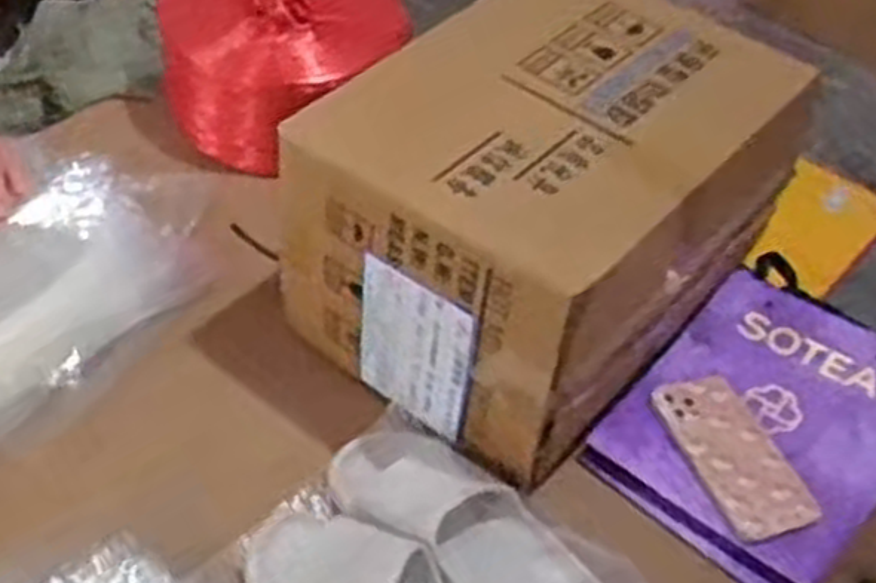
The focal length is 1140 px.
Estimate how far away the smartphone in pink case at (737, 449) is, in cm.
99.3
